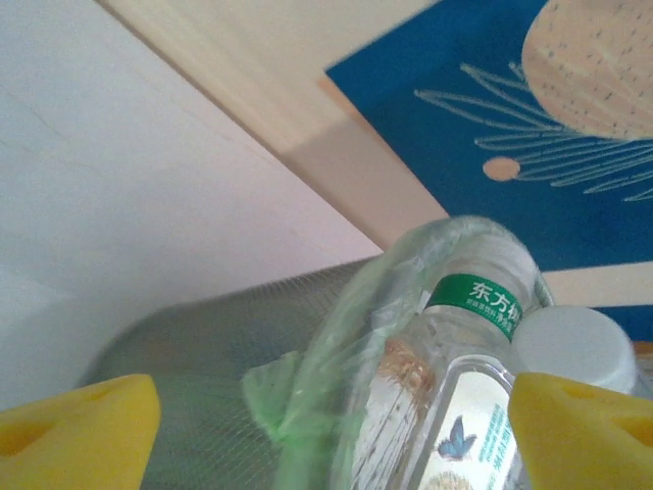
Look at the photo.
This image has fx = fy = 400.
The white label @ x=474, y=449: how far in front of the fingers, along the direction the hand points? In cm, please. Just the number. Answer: 1.6
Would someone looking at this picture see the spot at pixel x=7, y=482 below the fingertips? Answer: yes
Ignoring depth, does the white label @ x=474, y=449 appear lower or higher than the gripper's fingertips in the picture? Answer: lower
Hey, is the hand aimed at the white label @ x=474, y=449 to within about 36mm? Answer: no
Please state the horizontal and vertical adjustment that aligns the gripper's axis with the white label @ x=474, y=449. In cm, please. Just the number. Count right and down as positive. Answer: 4.5, 4.1
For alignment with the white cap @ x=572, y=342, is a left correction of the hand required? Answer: no
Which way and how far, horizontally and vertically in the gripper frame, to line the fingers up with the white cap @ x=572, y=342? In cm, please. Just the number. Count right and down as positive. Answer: 8.9, 2.4
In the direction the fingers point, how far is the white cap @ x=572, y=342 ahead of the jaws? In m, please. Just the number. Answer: 0.048
